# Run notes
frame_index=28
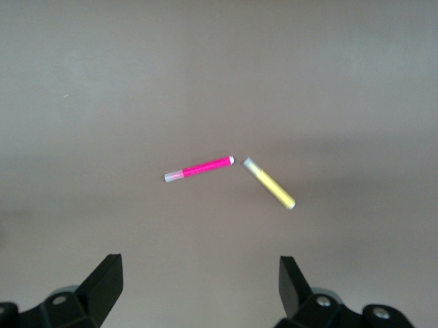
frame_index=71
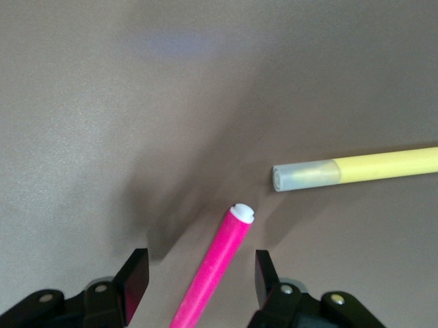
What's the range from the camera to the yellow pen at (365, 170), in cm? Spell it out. sixteen centimetres
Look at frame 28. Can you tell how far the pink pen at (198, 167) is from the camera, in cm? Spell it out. fifty centimetres
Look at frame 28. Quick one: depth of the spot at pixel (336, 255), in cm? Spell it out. fifty-six centimetres
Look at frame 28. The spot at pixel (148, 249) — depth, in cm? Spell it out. fifty-five centimetres
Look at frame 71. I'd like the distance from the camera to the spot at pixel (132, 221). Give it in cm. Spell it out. fifteen centimetres
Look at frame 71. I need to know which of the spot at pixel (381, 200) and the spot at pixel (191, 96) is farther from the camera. the spot at pixel (381, 200)
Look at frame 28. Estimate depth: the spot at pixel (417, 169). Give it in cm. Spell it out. fifty-one centimetres
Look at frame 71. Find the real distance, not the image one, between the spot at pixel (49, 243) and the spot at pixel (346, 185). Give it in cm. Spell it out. eighteen centimetres
